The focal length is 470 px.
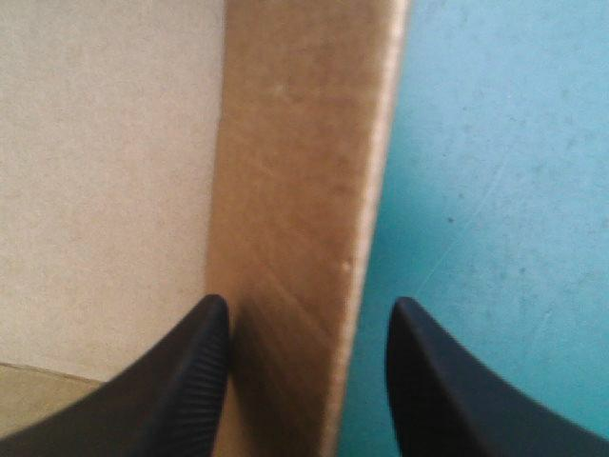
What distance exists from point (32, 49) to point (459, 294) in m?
0.184

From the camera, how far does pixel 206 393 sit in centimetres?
9.7

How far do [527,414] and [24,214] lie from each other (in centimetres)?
19.1

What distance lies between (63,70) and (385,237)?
0.137 meters

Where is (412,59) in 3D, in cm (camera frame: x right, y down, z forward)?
(3.7, -5.0, 16.2)

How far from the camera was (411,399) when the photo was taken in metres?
0.099

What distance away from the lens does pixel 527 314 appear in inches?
6.72

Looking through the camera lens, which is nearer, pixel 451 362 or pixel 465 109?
pixel 451 362

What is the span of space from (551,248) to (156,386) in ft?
0.467

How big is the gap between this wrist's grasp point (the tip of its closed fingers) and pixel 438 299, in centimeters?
7.1

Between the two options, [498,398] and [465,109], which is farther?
[465,109]

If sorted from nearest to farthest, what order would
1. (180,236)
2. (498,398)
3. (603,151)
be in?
(498,398)
(603,151)
(180,236)

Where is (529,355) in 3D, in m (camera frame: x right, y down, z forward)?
(0.082, 0.054, 0.173)

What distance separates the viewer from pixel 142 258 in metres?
0.187

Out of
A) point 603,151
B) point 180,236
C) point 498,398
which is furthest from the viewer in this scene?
point 180,236

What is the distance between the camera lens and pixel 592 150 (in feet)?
0.522

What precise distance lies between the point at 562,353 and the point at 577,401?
0.063 ft

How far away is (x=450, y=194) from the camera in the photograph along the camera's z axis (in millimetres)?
168

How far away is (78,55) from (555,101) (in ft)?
0.560

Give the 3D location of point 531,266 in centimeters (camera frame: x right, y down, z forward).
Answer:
(8.1, 2.1, 16.8)

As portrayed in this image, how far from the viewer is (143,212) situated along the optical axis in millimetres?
184

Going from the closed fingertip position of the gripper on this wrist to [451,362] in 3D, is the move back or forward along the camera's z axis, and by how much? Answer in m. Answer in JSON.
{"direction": "back", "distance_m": 0.035}

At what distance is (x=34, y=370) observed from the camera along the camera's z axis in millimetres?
200

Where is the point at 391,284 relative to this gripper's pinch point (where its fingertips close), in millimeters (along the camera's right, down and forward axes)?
(31, -3, 53)

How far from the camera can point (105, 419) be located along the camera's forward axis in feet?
0.222

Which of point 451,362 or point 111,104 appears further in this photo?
point 111,104

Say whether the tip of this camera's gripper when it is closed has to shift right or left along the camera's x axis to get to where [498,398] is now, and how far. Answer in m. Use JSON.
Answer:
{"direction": "right", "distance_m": 0.030}
